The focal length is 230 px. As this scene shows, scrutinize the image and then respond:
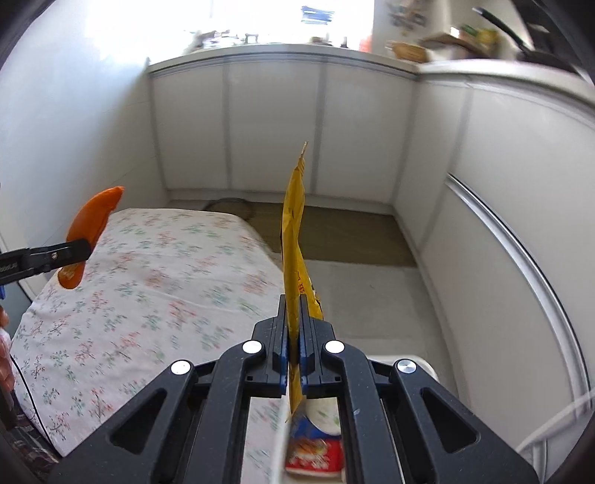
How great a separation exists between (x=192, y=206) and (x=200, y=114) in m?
0.48

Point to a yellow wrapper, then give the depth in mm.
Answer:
(292, 239), 90 mm

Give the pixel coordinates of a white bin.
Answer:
[430, 370]

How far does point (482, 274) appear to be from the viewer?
0.40 m

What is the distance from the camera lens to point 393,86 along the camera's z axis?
70.5 centimetres

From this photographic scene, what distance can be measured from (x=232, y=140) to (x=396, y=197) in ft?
2.65

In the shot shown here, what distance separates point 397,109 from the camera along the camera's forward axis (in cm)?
76.7

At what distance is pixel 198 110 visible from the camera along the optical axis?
82.4 centimetres

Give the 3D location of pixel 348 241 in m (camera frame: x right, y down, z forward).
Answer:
(0.226, -0.018, 0.931)

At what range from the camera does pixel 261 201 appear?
1.13m

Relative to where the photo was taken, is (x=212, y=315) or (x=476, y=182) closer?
(x=212, y=315)

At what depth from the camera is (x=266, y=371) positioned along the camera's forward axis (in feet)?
0.23

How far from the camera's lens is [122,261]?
406 mm

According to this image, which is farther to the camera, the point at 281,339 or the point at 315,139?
the point at 315,139

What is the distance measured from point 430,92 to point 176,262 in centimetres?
97.0

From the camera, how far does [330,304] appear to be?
2.246 ft

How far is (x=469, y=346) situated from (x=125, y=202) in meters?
1.30

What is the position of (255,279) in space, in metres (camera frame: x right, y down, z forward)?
(-0.068, 0.058, 0.404)

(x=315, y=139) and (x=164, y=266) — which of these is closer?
(x=164, y=266)
